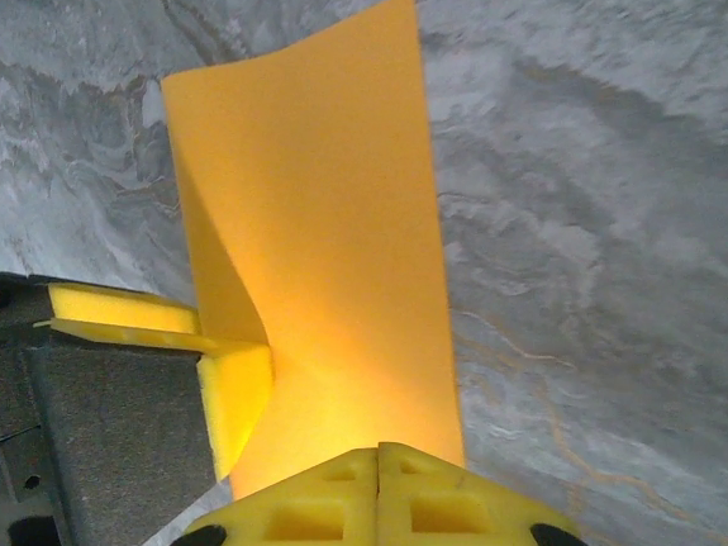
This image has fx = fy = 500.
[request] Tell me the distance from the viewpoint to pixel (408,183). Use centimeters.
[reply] 12.3
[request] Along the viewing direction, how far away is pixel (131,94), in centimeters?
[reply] 20.4
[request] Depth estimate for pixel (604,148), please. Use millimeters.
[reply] 93
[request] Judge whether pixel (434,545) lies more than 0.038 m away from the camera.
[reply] yes
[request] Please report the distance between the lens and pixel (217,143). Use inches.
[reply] 6.7
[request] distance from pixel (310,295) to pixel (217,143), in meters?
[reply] 0.064
